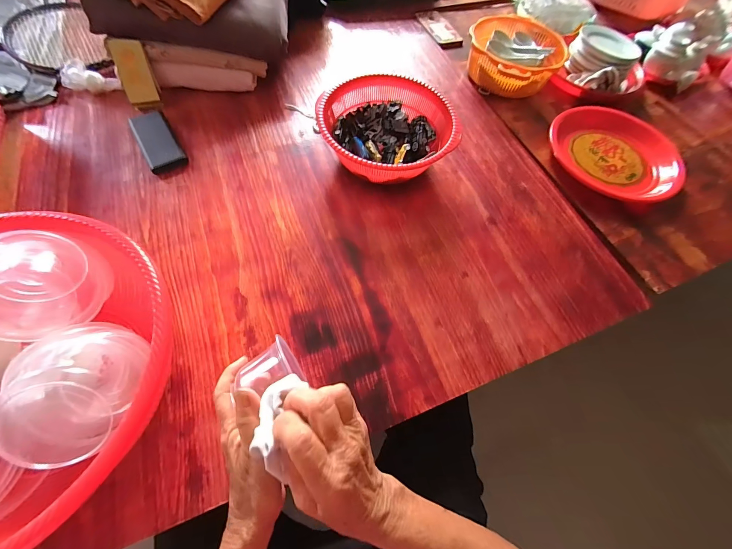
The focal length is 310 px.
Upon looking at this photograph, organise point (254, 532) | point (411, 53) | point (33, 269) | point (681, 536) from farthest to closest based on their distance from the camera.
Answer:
point (411, 53) → point (681, 536) → point (33, 269) → point (254, 532)

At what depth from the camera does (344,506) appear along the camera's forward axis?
0.226 m

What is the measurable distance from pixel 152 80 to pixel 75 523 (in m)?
0.706

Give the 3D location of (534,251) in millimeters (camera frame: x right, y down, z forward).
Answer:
(285, -39, 527)

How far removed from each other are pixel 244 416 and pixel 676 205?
0.826m

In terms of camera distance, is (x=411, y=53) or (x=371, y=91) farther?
(x=411, y=53)

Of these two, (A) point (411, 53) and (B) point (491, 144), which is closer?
(B) point (491, 144)

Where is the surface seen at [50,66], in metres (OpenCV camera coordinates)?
(-0.663, -0.438, 0.654)

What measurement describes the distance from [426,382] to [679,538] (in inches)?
23.38

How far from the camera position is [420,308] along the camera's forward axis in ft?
1.548

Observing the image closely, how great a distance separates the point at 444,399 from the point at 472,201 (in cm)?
35.0

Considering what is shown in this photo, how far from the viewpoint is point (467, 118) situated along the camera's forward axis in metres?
0.665

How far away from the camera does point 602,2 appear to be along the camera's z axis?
0.921 meters

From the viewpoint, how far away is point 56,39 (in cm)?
69.3

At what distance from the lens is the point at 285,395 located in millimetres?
255

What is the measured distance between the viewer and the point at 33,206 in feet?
1.655

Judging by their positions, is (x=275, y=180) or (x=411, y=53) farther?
(x=411, y=53)

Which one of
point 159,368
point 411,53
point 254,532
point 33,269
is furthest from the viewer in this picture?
point 411,53

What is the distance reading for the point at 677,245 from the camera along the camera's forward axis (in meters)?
0.558

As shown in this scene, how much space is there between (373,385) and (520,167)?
50.9 centimetres

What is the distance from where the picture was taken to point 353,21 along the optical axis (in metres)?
0.823

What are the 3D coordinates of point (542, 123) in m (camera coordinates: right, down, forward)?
(0.381, -0.325, 0.672)

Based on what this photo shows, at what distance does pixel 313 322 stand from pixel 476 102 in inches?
24.13
